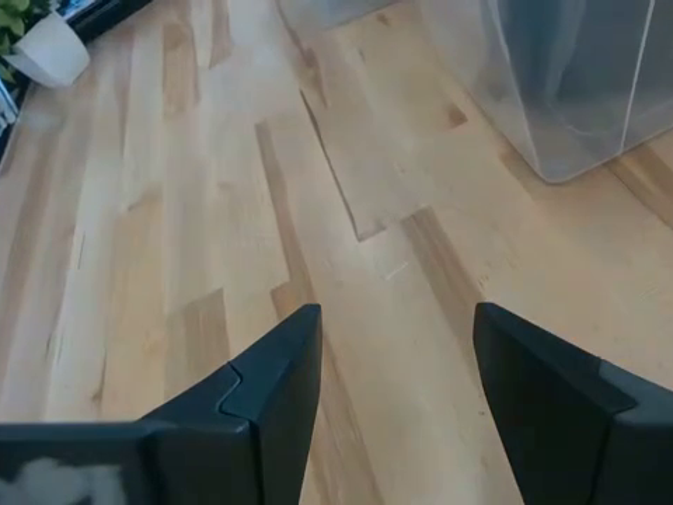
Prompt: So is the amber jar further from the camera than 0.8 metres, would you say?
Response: This photo doesn't show any amber jar.

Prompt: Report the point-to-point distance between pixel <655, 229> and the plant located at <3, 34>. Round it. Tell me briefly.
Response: I'd say 0.65 metres.

